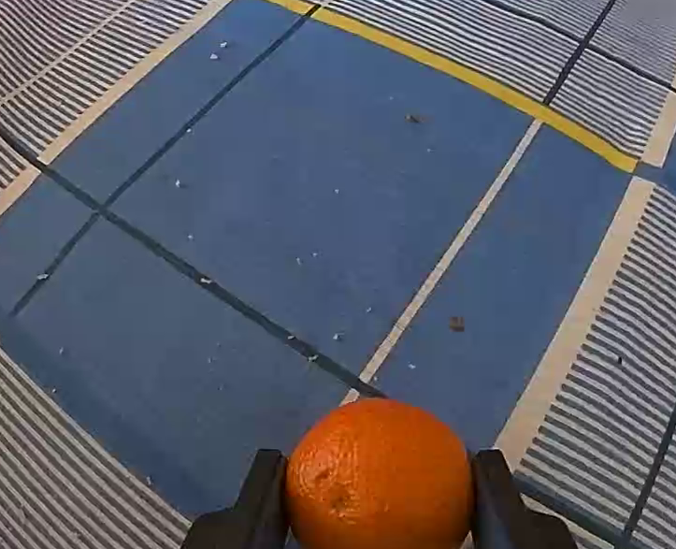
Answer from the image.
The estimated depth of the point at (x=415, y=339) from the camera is 144mm.
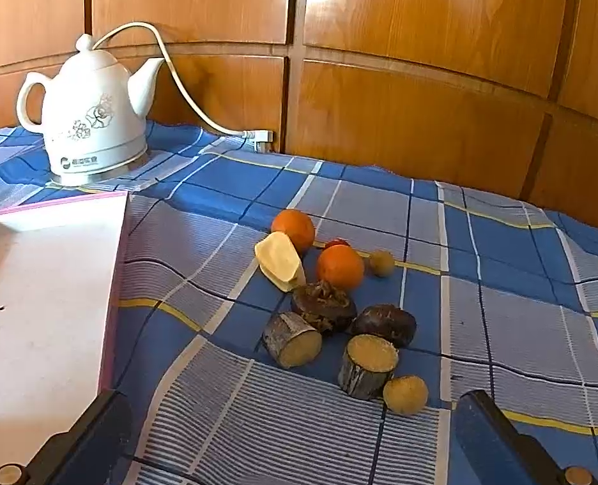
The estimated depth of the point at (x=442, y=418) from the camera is 222mm.
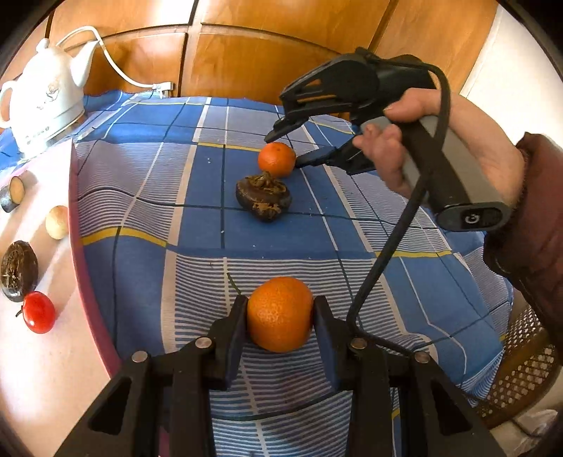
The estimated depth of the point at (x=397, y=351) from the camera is 110mm.
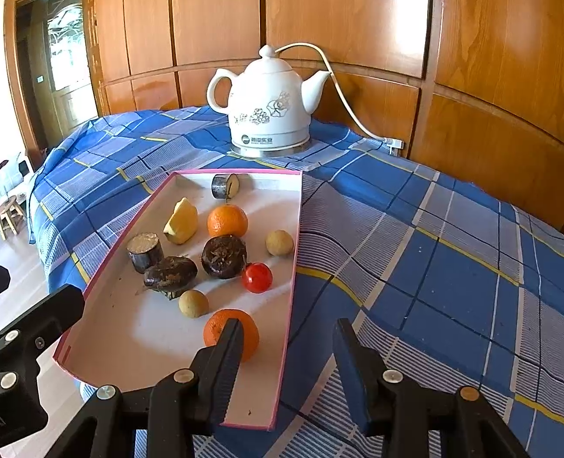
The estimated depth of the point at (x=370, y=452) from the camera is 116mm.
